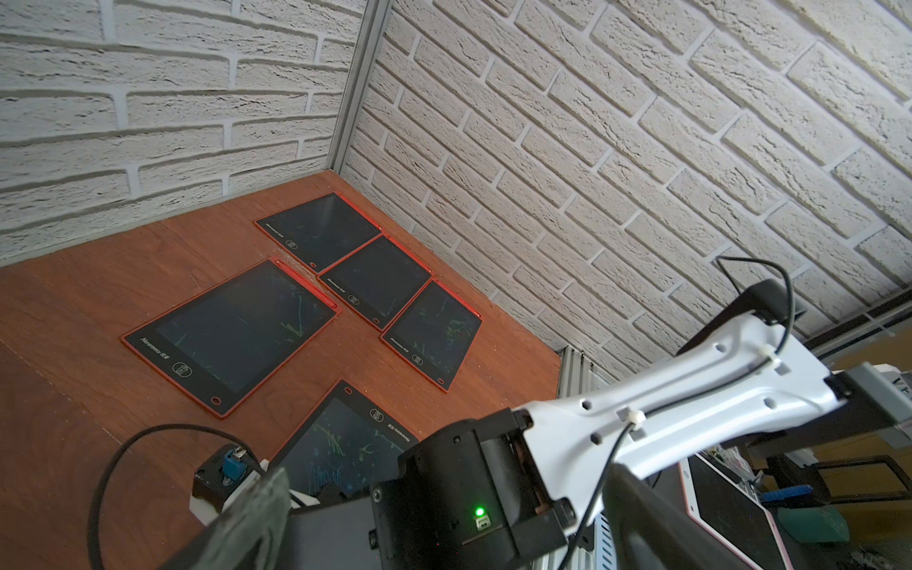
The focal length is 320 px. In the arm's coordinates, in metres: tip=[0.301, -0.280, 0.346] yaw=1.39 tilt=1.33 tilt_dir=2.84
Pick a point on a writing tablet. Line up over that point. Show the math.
Writing tablet: at (216, 345)
Where the gripper would land: below the picture
Offset right in the picture ≈ -0.168 m
Offset up in the picture ≈ 0.219 m
Picture right, in the arm's axes = (cos(yaw), sin(yaw)) = (cos(1.39), sin(1.39)) = (0.180, 0.984)
Picture up, in the arm's axes = (-sin(yaw), cos(yaw)) = (-0.984, 0.180)
Move = offset right × picture right + offset up × picture up = -0.168 × (0.180, 0.984) + 0.219 × (-0.984, 0.180) = (-0.246, -0.126) m
Goal = tip + move = (0.301, -0.280) + (-0.246, -0.126) = (0.055, -0.406) m
Length of the move = √((-0.246)² + (-0.126)²) = 0.276 m
Already lined up (within 0.02 m)? 0.276 ≥ 0.02, so no
